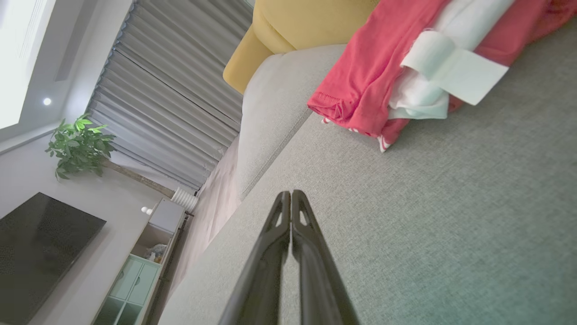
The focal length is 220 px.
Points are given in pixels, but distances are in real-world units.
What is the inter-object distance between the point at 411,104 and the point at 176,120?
3.931 meters

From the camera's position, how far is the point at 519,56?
0.454ft

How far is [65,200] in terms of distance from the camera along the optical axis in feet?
7.928

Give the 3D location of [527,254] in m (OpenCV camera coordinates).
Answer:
(0.110, 0.034, 0.097)

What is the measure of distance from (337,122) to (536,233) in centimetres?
16.3

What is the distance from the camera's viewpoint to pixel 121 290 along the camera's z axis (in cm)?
184.2

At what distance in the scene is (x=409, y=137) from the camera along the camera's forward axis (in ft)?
0.585

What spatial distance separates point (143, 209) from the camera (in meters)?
2.852

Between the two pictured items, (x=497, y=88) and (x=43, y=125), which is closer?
(x=497, y=88)

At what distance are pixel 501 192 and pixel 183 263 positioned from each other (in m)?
2.536

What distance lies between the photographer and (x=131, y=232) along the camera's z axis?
2671mm

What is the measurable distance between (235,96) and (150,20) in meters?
1.433

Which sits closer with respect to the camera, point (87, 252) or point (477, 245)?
point (477, 245)

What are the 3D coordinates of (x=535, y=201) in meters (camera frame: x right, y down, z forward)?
(0.120, 0.010, 0.103)

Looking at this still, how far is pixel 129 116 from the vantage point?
335.4 cm

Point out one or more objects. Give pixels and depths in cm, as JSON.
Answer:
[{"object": "garment", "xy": [360, 76], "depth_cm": 19.0}, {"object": "TV", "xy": [40, 253], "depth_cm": 183.0}]

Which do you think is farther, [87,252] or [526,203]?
[87,252]

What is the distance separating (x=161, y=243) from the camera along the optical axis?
2.655 m
